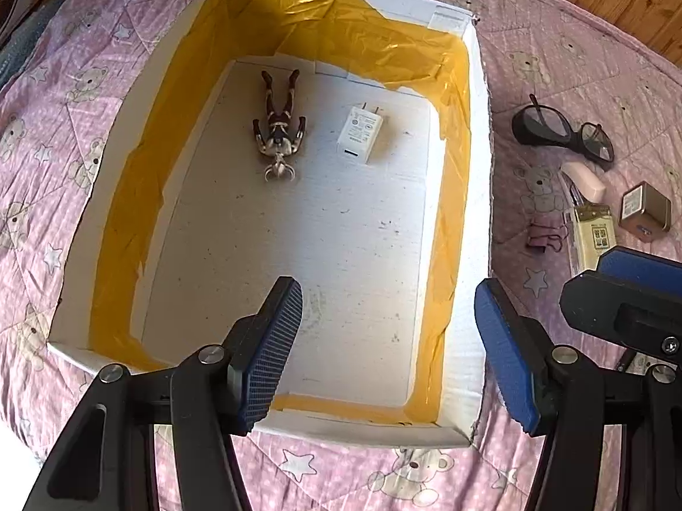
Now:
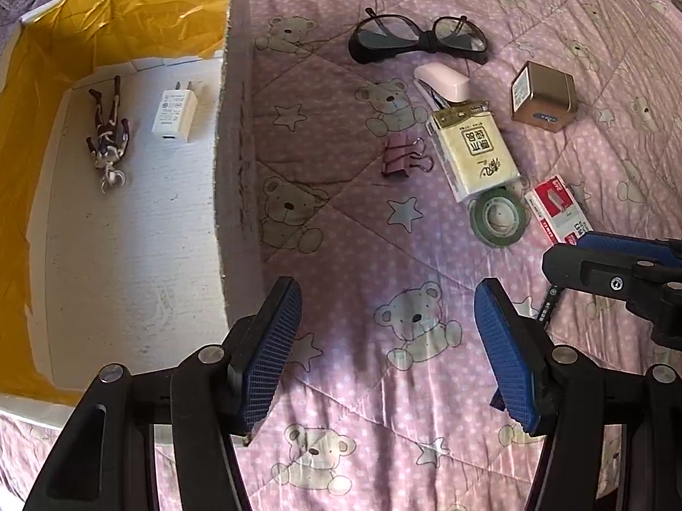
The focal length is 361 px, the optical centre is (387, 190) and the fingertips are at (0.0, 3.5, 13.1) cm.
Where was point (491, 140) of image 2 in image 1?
[608, 240]
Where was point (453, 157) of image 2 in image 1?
[582, 247]
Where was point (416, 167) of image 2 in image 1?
[550, 246]
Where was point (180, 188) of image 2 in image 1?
[352, 204]
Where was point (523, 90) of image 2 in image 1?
[634, 204]
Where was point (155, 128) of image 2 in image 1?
[341, 140]
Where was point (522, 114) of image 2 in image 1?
[628, 223]
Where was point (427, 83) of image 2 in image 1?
[570, 178]
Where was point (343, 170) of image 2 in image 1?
[497, 233]
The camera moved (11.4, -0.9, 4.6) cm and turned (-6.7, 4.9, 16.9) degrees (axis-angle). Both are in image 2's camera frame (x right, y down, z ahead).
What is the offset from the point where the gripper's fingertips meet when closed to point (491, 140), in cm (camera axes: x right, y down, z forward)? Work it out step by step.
Match in image 1: (608, 240)
Lens distortion: too large to triangulate
Depth by eye ≈ 29.0 cm
Right of the camera ≈ 8.6 cm
Down from the camera ≈ -4.1 cm
From the fingertips = (right, down, depth) − fingertips = (8.6, -4.1, 29.0) − (0.0, 3.5, 13.1) = (8.6, -7.6, 15.9) cm
Between the fingers? no
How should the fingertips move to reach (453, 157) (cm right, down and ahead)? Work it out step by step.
Match in image 1: (582, 247)
Lens distortion: too large to triangulate
Depth by eye ≈ 28.2 cm
Right of the camera = (x − centre x) × depth / focal length = (453 − 387) × 28.2 / 361 = 5.2 cm
Down from the camera = (y − centre y) × depth / focal length = (157 − 190) × 28.2 / 361 = -2.6 cm
From the fingertips = (right, down, depth) − fingertips = (5.2, -2.6, 28.2) − (0.0, 3.5, 13.1) = (5.2, -6.1, 15.1) cm
Between the fingers? no
